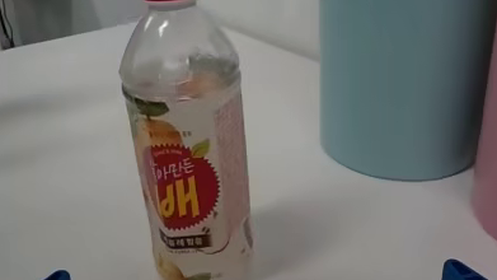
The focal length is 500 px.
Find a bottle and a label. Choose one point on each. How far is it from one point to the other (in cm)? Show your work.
Bottle: pixel (182, 88), depth: about 25.8 cm
Label: pixel (195, 181), depth: about 28.3 cm
Gap in the image plane: about 5.0 cm
Depth gap = 28.3 - 25.8 = 2.5 cm
Distance = sqrt(gap in the image plane^2 + depth gap^2) = sqrt(5.0^2 + 2.5^2) = 5.6 cm
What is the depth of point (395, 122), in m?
0.41
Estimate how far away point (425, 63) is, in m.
0.38
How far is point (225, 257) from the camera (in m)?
0.31
